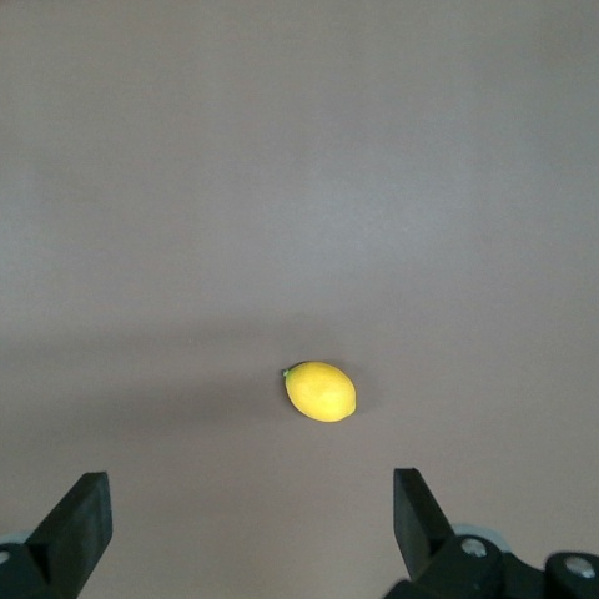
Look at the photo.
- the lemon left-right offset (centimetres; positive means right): 5.7
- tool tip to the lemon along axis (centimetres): 37.6
